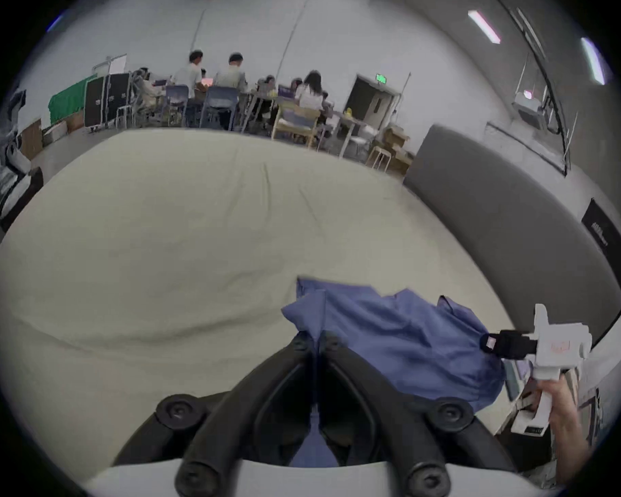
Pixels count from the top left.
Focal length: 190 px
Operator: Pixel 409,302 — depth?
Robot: It's 37.3 cm away.
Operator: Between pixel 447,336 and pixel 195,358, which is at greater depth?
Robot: Pixel 447,336, by depth.
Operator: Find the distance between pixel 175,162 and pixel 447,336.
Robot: Estimated: 92.6 cm.
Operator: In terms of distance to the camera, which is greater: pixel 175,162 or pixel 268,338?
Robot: Pixel 175,162.
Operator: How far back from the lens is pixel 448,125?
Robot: It's roughly 510.9 cm from the lens.
